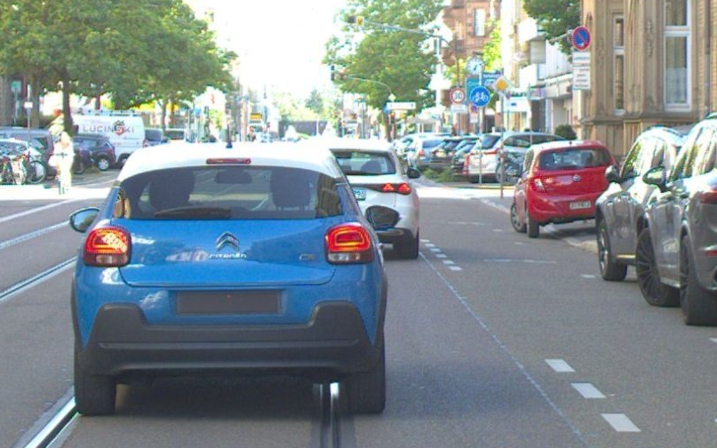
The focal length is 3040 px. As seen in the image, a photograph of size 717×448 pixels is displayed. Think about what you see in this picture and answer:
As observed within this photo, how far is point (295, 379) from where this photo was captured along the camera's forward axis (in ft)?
53.6

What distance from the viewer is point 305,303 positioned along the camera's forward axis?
1559 centimetres

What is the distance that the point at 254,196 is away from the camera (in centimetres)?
1591

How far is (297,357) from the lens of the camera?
1561 cm

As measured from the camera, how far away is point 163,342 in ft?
51.2

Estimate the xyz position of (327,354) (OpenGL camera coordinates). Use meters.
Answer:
(-0.16, -0.66, -15.59)

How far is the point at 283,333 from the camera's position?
15653mm

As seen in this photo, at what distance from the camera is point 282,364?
1561cm

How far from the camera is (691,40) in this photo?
54.0 metres

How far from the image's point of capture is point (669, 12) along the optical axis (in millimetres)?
53929

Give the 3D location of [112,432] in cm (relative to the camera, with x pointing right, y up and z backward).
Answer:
(-127, -107, -1577)
